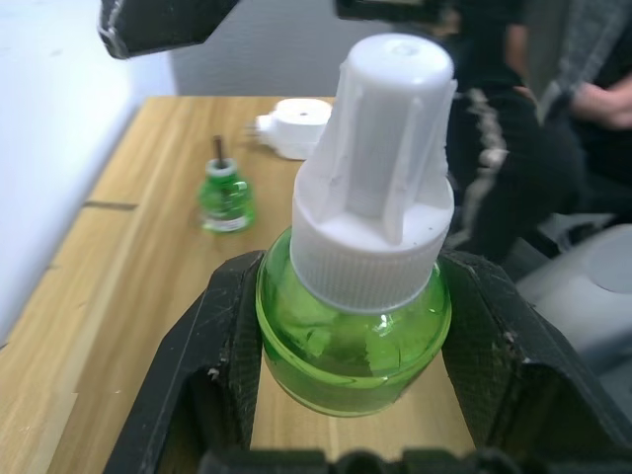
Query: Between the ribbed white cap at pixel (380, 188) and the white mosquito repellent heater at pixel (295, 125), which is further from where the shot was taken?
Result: white mosquito repellent heater
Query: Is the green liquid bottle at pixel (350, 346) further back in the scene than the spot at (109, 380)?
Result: no
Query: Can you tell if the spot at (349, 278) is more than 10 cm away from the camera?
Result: no
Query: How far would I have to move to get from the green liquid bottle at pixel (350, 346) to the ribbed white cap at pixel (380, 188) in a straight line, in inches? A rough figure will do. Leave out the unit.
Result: 1
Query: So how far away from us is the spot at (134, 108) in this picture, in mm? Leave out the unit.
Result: 476
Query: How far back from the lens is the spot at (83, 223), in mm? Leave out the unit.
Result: 309
